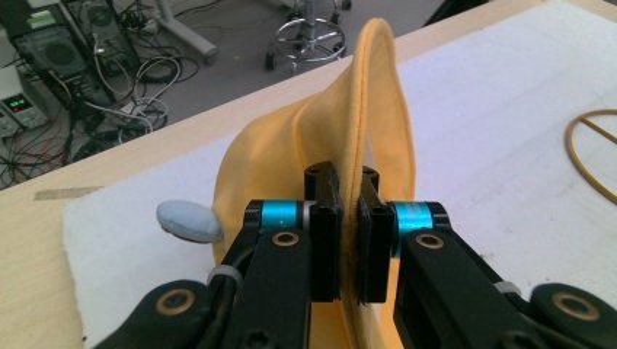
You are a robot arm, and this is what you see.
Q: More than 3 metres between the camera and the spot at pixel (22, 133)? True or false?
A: false
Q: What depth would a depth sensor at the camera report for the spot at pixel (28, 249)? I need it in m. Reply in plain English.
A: The camera is 0.289 metres from the spot at pixel (28, 249).
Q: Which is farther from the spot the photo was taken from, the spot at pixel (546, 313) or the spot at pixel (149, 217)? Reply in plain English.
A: The spot at pixel (149, 217) is more distant.
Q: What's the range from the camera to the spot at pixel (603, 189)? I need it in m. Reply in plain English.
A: Estimated at 0.305 metres.
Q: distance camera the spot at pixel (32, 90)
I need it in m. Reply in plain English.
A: 1.230 metres.
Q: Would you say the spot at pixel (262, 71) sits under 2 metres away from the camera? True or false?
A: true
